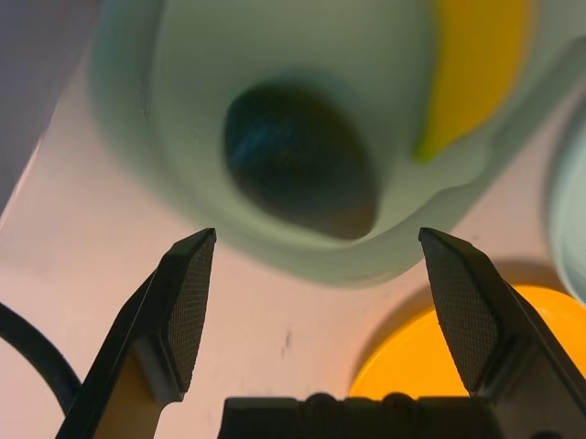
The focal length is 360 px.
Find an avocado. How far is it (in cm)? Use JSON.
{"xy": [298, 159], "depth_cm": 20.9}
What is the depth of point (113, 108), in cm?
19.4
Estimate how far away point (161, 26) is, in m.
0.179
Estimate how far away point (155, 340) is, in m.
0.078
